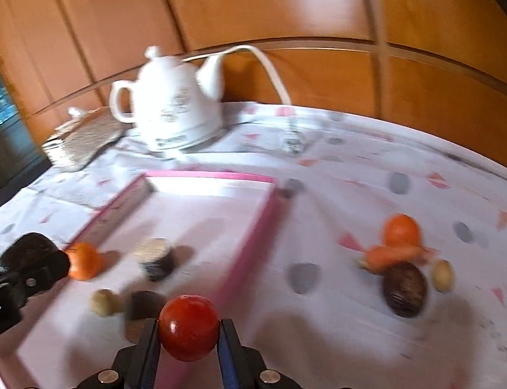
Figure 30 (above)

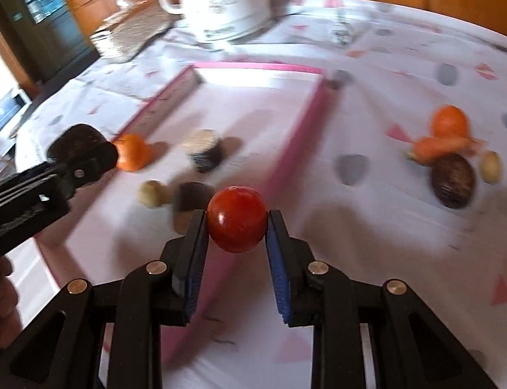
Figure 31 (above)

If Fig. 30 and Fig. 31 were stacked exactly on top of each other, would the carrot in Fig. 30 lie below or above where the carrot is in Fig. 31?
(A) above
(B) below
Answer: B
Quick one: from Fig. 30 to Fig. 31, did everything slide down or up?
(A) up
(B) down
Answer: A
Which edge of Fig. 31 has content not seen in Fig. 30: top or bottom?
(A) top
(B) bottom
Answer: B
